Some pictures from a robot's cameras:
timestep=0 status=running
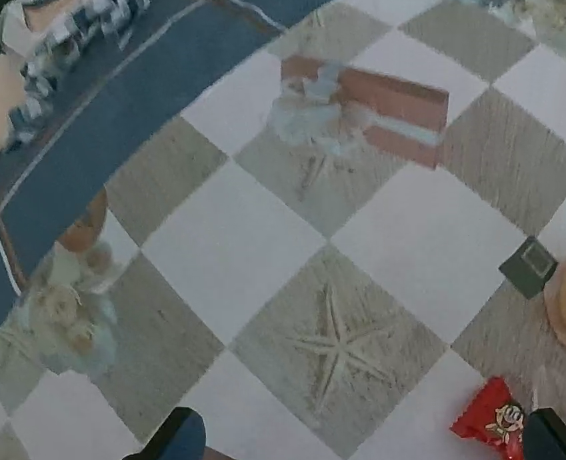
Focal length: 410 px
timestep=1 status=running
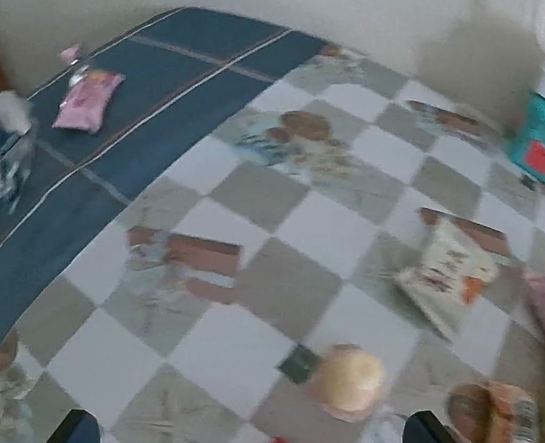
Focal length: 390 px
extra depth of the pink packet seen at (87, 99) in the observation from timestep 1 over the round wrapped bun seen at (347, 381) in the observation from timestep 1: 16 cm
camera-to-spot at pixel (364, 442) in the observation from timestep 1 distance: 21 cm
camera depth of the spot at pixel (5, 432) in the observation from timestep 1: 19 cm
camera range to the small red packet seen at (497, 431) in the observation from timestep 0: 12 cm
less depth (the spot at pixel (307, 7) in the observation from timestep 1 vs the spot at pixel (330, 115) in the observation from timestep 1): the spot at pixel (330, 115) in the observation from timestep 1
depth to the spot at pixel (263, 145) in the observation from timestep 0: 20 cm
